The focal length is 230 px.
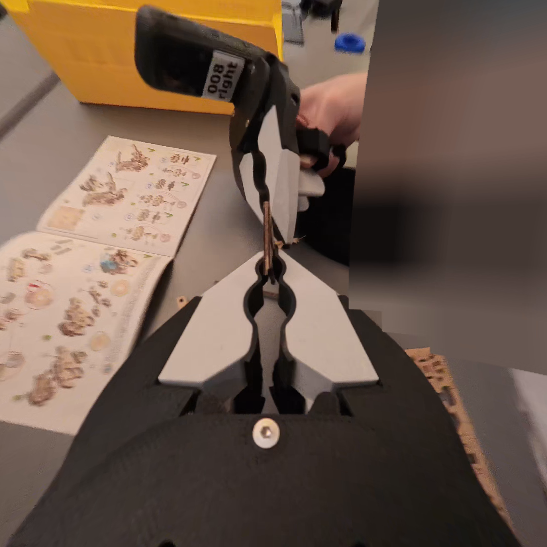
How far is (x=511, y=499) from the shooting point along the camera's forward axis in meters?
0.171

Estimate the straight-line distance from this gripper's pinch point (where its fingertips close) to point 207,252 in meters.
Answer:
0.109

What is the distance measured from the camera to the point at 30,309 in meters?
0.187

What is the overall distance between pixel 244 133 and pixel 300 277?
0.523 ft

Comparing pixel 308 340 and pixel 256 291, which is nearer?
pixel 308 340

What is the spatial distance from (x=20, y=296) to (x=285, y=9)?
76.6cm

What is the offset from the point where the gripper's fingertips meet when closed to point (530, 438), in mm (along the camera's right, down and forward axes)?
(213, 150, 37)

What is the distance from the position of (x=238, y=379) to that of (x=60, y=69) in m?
0.434

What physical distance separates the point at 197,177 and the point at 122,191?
0.280ft

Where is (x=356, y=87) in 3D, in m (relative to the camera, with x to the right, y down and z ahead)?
(0.075, -0.169, 0.208)

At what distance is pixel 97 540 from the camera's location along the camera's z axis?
0.123ft

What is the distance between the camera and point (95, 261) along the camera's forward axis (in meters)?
0.208

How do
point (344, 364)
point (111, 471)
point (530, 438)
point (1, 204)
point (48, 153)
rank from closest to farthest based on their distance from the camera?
point (111, 471) < point (344, 364) < point (530, 438) < point (1, 204) < point (48, 153)

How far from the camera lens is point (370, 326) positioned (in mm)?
81

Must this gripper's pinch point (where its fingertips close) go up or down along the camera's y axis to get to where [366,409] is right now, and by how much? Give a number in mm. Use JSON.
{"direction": "down", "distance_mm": 49}

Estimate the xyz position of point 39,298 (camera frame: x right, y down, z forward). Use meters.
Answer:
(-0.193, 0.021, 0.190)

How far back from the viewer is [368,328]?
8.0 centimetres

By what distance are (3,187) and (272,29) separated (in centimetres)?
33.7

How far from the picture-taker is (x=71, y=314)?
0.617 feet

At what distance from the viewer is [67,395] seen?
0.562 feet

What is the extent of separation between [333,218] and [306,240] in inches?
1.45

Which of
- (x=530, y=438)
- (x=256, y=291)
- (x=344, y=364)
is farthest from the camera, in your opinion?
(x=530, y=438)

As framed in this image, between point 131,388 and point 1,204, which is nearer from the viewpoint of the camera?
point 131,388

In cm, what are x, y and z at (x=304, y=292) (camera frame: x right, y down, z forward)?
(1.3, 0.8, 9.8)

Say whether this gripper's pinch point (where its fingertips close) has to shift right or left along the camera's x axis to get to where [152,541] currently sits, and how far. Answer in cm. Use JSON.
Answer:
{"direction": "left", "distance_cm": 1.9}

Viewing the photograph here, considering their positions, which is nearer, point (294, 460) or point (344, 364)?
point (294, 460)

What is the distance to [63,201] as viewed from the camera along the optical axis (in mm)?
245
